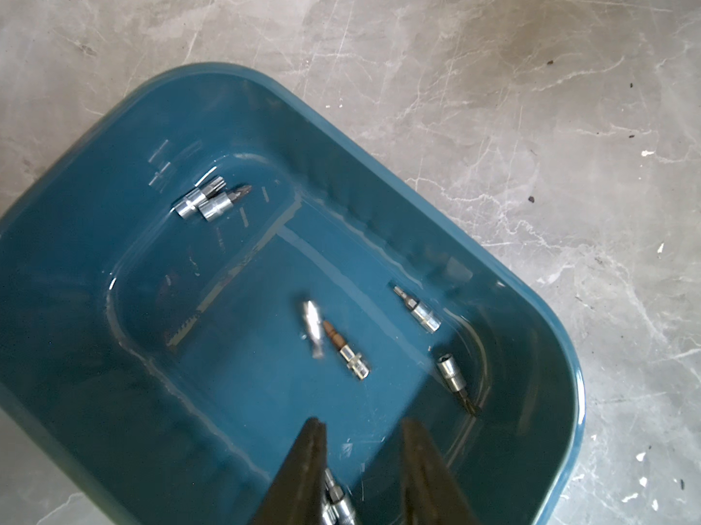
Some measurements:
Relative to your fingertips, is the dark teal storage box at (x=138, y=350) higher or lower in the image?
higher
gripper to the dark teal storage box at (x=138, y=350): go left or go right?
left
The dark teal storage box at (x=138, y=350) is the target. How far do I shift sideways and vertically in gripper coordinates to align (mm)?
left: 124 millimetres and down: 39 millimetres
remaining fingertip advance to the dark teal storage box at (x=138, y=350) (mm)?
77 millimetres
